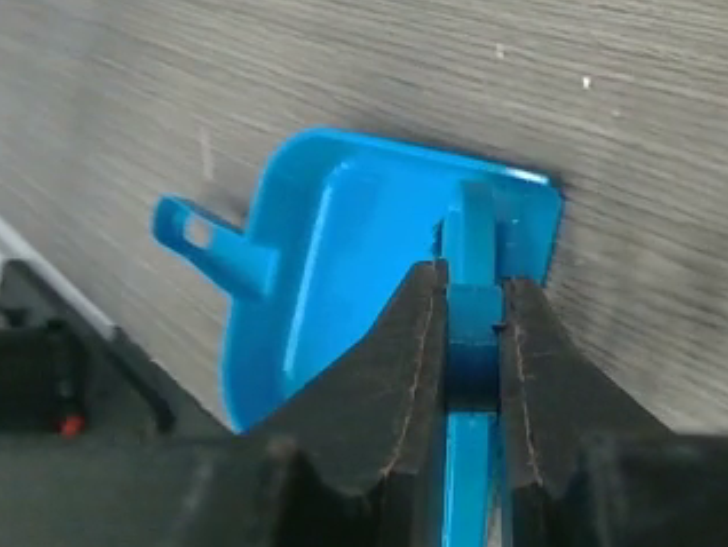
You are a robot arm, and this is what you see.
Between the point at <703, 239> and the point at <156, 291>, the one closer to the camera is the point at <703, 239>.
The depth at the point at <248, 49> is 36.7 cm.
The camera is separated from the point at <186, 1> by 40.6 cm.
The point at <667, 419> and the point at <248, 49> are 23.0 cm apart.
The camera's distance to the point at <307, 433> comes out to 8.5 cm.
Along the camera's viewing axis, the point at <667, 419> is 22.1 cm out.
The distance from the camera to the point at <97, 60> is 47.7 cm.
